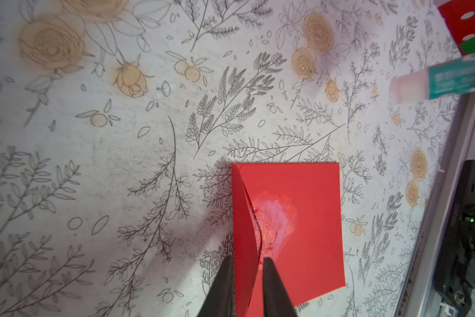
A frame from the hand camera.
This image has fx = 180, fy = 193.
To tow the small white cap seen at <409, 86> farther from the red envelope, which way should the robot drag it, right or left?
Right
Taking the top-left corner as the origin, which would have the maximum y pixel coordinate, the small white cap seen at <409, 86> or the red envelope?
The red envelope
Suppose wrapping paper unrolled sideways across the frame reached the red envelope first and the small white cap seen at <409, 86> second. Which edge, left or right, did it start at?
Left
